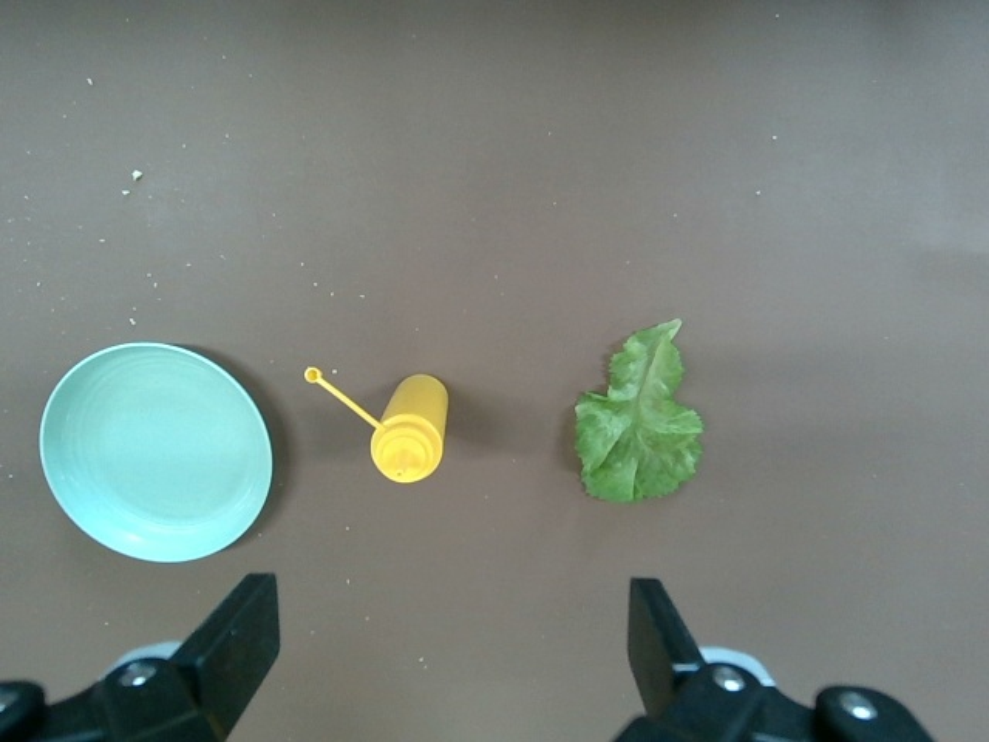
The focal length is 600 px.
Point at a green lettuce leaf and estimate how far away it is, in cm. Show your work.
Pixel: (637, 436)
Opposite edges: (620, 350), (652, 497)
Span in the image = √((652 − 620)² + (497 − 350)²) = 150 px
True span ≈ 13.8 cm
Distance = focal length × true span / span in the image = 600 × 13.8 / 150 = 55.2 cm
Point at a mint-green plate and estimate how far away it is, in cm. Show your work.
Pixel: (156, 447)
Opposite edges: (40, 452), (271, 452)
Span in the image = 271 − 40 = 231 px
True span ≈ 19.8 cm
Distance = focal length × true span / span in the image = 600 × 19.8 / 231 = 51.4 cm
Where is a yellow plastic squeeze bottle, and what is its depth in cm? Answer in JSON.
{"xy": [407, 441], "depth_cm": 38.0}
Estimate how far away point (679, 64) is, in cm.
48.2
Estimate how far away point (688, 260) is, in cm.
51.2
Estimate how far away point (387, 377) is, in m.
0.527
